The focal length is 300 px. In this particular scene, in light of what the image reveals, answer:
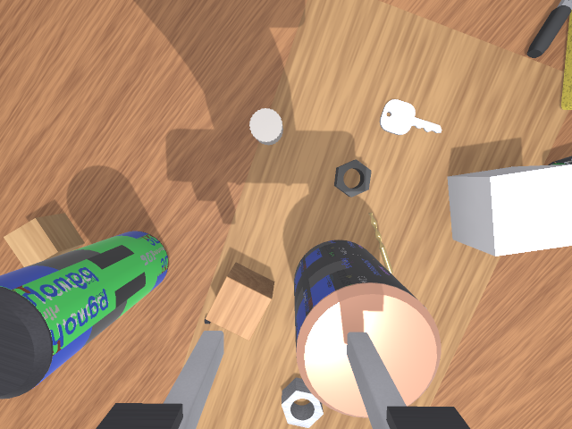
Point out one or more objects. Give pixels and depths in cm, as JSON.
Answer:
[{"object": "key", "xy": [403, 119], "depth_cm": 23.8}, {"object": "cap", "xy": [266, 126], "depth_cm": 22.1}, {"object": "nut", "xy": [363, 178], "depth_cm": 23.7}, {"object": "block", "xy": [241, 301], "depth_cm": 22.3}, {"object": "can", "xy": [358, 306], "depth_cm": 14.6}]

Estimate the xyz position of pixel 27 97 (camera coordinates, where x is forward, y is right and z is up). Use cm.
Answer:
(24.3, -21.0, 9.5)

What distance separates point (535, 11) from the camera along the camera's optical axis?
0.751 feet

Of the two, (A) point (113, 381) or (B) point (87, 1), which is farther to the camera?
(A) point (113, 381)

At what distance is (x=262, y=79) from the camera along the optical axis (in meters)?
0.239

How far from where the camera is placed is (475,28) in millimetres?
231

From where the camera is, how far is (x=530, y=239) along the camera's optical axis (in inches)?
7.79

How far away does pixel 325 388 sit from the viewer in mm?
152

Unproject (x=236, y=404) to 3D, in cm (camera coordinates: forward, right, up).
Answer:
(27.5, -4.6, -17.5)

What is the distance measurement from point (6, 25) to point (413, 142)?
33.6 cm

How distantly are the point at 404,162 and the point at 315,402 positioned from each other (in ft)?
0.707

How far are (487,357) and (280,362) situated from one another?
184mm

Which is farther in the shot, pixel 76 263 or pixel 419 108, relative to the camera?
pixel 419 108

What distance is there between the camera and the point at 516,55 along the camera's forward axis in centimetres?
23.3

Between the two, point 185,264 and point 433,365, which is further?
point 185,264

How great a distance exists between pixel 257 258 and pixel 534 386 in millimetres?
274

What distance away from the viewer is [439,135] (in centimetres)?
24.2

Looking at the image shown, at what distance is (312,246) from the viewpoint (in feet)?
0.837
